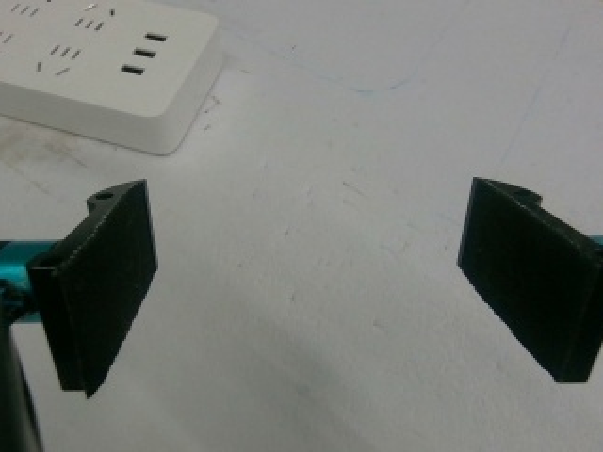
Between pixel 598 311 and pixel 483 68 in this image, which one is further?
pixel 483 68

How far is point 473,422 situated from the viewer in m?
0.164

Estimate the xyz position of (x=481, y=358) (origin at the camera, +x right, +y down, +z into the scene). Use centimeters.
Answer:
(7.5, 5.6, 17.7)

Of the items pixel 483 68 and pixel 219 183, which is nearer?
pixel 219 183

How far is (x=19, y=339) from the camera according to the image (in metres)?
0.163

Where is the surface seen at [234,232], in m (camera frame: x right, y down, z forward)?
(-0.033, 0.003, 0.197)

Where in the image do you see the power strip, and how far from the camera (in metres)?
[53,57], 0.208 metres

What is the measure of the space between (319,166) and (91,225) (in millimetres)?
152

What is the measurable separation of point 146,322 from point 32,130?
0.135 m

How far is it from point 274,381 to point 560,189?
0.181 meters

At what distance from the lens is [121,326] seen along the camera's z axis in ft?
0.294

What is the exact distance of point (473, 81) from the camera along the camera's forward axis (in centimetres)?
26.5

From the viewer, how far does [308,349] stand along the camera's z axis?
17.3 cm

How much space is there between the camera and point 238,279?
0.186 meters

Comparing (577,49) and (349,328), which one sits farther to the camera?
(577,49)

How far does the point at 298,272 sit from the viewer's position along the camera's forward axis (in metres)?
0.190

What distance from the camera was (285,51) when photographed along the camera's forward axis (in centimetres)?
26.7

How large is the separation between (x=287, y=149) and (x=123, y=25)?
11.7 cm
